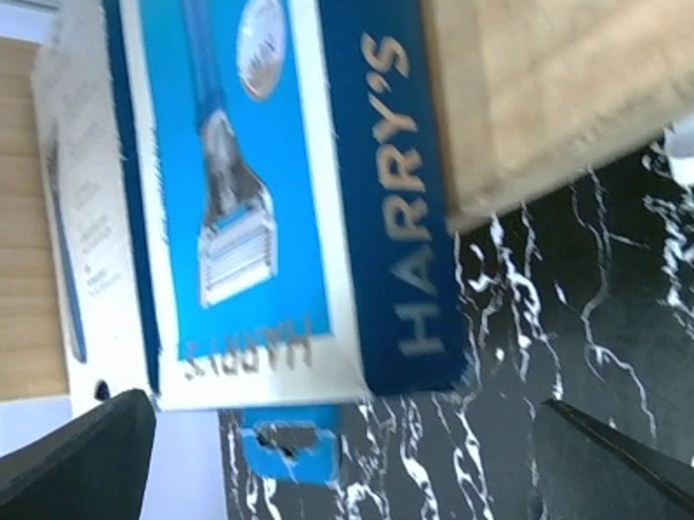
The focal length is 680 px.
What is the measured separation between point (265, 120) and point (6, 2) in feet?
2.245

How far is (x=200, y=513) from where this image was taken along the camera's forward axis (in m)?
0.772

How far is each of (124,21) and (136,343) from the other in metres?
0.117

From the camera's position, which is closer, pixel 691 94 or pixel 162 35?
pixel 691 94

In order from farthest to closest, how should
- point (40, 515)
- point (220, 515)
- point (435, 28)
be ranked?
point (220, 515), point (435, 28), point (40, 515)

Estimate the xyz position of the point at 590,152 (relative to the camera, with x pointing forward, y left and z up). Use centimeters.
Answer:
(14.5, -5.1, 2.2)

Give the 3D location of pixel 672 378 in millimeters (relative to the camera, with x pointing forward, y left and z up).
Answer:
(341, -165, -60)

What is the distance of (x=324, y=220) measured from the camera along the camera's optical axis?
0.159 m

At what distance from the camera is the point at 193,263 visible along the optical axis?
8.41 inches

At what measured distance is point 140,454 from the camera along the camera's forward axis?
0.451 feet

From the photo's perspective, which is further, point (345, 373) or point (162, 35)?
point (162, 35)

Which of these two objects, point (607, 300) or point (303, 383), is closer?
point (303, 383)

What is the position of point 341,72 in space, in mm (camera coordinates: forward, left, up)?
(162, 1, 43)

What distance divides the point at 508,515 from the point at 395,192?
12.95 inches

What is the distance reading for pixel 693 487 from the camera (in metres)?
0.091

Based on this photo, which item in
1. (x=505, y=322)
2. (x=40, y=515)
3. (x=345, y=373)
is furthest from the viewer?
(x=505, y=322)

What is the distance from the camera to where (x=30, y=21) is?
74.4cm

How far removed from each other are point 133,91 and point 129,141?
0.021m

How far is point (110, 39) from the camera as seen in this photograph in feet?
0.898

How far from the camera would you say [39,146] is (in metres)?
0.364

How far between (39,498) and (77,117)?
239mm

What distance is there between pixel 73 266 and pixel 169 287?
0.104 m

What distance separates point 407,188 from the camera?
162 millimetres
